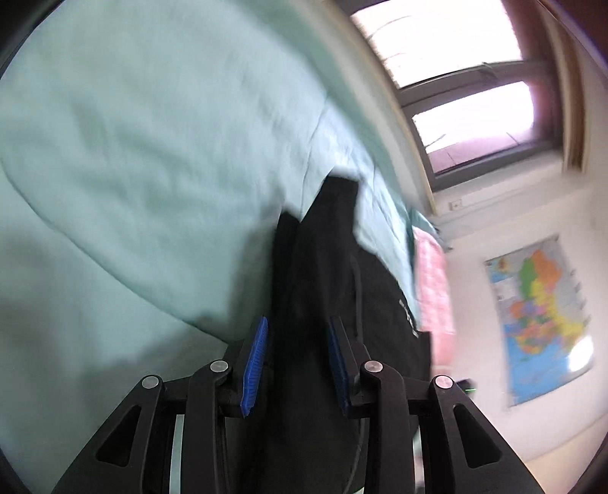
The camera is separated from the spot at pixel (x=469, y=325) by 39.5 inches.
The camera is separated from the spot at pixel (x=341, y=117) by 27.3 inches.
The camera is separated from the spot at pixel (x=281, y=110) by 12.7 inches.
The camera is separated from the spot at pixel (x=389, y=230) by 33.9 inches.
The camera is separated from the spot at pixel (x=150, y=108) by 5.0 inches.
